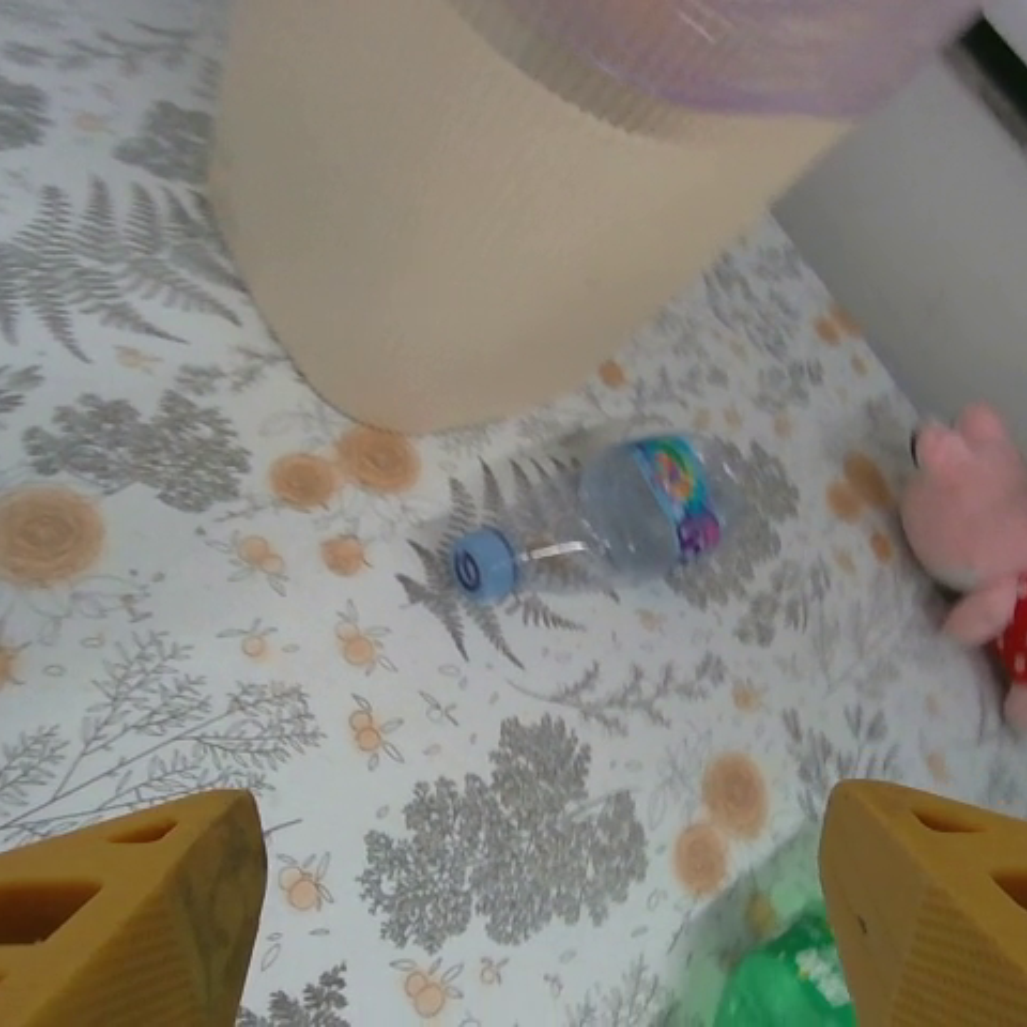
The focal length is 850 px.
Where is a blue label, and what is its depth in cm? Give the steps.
Location: (670, 465)
Opposite edges: (658, 437), (708, 550)
Size in the image = √((708 - 658)² + (550 - 437)²) = 124 px
Physical size ≈ 6.2 cm
Distance = focal length × physical size / size in the image = 850 × 6.2 / 124 = 42.5 cm
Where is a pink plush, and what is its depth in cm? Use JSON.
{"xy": [978, 525], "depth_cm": 52.2}
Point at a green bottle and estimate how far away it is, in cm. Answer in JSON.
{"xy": [788, 983], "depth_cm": 32.4}
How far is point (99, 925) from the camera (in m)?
0.064
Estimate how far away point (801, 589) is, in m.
0.506
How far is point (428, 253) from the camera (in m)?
0.318
